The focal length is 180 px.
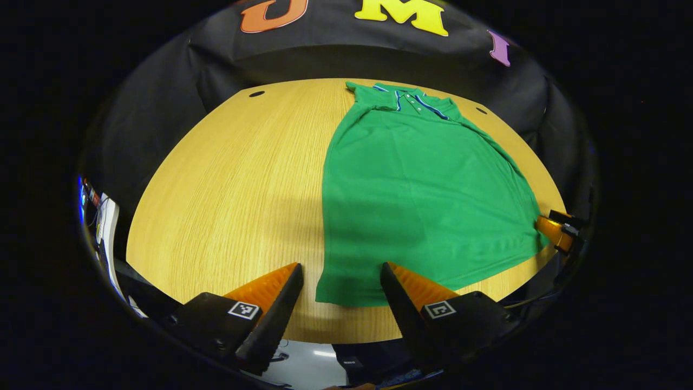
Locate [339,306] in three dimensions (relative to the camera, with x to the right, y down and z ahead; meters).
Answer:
(-0.004, 0.103, 0.120)

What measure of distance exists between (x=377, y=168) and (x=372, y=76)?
54.6 centimetres

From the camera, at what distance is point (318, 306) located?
120mm

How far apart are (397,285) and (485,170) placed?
248 mm

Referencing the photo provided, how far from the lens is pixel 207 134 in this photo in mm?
274

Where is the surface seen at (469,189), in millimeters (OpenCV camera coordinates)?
(162, -14, 183)

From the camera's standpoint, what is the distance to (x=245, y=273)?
0.428 feet

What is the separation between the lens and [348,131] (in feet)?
0.827

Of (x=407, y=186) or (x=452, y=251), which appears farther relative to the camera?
(x=407, y=186)

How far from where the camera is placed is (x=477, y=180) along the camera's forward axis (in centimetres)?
19.3

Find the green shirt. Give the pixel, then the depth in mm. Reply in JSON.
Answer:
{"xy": [417, 184], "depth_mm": 187}

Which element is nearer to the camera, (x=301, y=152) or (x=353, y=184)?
(x=353, y=184)

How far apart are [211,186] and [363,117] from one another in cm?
27.6

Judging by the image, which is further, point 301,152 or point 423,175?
point 301,152

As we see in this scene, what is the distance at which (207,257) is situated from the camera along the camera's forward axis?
134mm

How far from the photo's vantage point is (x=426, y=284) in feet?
0.313

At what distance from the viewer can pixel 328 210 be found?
6.71 inches

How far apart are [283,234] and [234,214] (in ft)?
0.227
